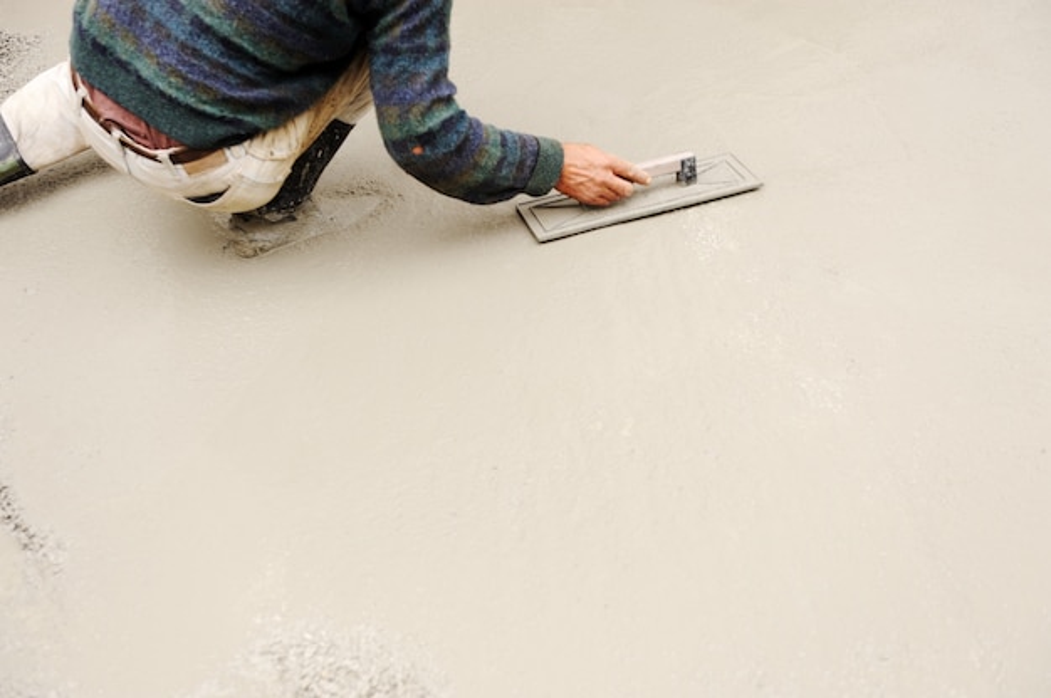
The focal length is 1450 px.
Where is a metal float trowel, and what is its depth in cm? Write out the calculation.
Location: (645, 200)
Opposite edges: (526, 223), (746, 170)
Apparent span = sqrt((746 - 526)^2 + (223 - 170)^2) = 226 px
True span ≈ 43.5 cm
Depth = focal length * true span / apparent span = 1450 * 43.5 / 226 = 279.1 cm
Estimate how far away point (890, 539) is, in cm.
224.9
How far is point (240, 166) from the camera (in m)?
2.531
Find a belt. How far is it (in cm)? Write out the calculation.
Location: (153, 155)
Opposite edges: (81, 106), (219, 165)
Apparent span = sqrt((219 - 81)^2 + (165 - 106)^2) = 150 px
True span ≈ 25.8 cm
Depth = focal length * true span / apparent span = 1450 * 25.8 / 150 = 249.4 cm
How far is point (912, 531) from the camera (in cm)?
225.6
